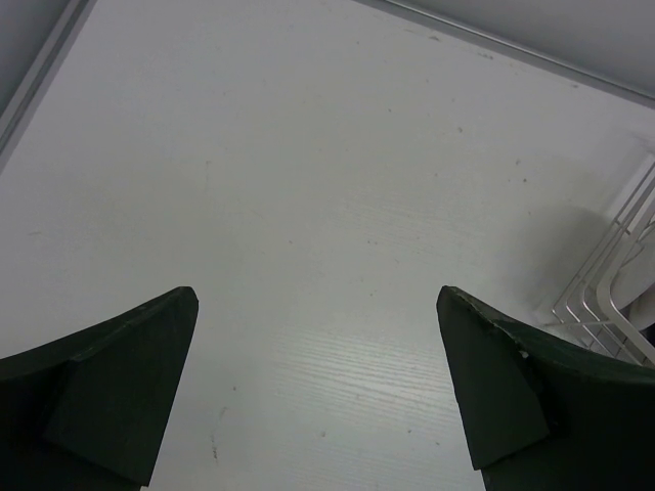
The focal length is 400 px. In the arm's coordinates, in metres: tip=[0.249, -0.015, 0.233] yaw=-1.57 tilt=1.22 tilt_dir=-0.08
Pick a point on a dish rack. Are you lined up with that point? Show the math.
Dish rack: at (585, 309)
Where the gripper would land if lowered straight down: (268, 350)
Error right in the picture ≈ 0.371 m
Error up in the picture ≈ 0.054 m
Picture right, in the arm's axes = (cos(yaw), sin(yaw)) = (cos(-1.57), sin(-1.57)) = (0.001, -1.000)
Picture up, in the arm's axes = (-sin(yaw), cos(yaw)) = (1.000, 0.001)
Move = error right × picture right + error up × picture up = 0.371 × (0.001, -1.000) + 0.054 × (1.000, 0.001) = (0.054, -0.371) m
New position = tip + move = (0.249, -0.015) + (0.054, -0.371) = (0.303, -0.386) m
Length of the move = √(0.054² + (-0.371)²) = 0.375 m
Lined up (within 0.02 m)? 0.375 ≥ 0.02, so no
